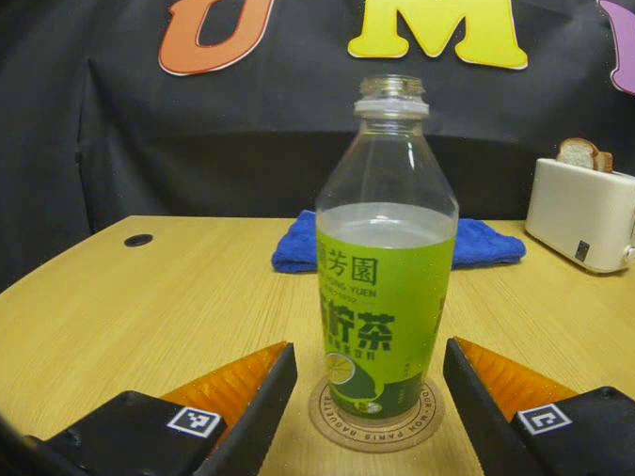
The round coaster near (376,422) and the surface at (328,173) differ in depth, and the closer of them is the round coaster near (376,422).
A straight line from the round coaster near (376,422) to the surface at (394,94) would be 19.5 centimetres long.
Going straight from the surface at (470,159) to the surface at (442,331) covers 38.8 centimetres.
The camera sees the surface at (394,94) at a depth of 10.1 centimetres.
